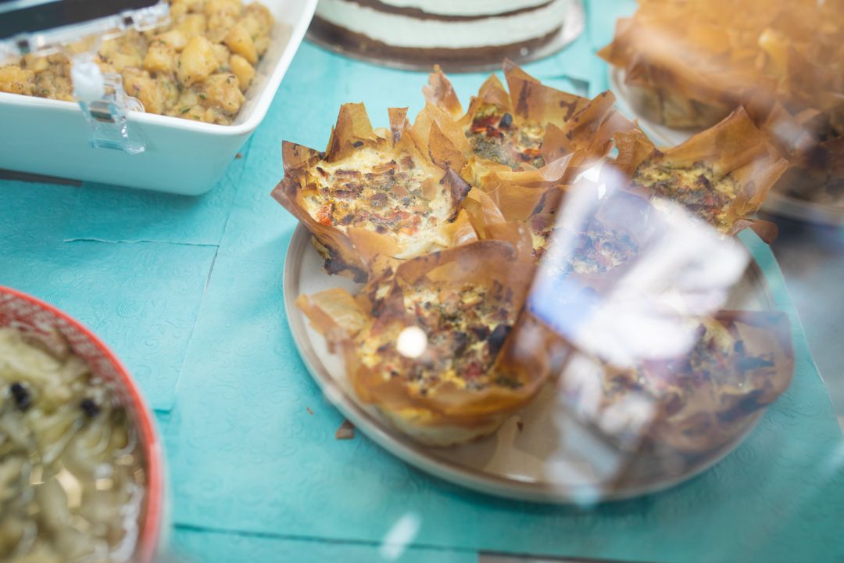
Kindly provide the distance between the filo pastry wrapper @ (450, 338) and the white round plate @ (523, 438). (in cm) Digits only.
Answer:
6.6
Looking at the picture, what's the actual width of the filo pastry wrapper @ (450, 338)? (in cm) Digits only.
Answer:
9.9
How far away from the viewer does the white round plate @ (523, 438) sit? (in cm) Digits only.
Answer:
48.9
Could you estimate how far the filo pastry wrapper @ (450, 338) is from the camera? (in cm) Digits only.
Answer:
48.7
